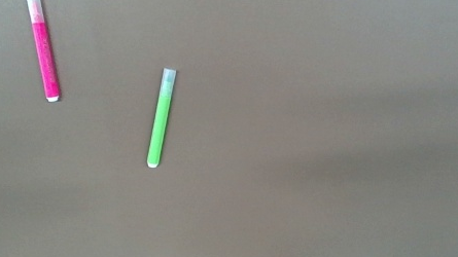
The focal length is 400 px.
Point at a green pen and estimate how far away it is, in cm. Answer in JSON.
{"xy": [169, 73], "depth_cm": 50.1}
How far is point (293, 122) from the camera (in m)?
0.526
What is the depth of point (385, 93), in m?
0.516
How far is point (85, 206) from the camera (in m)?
0.555
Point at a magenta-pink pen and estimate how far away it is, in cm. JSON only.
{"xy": [42, 45], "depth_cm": 48.7}
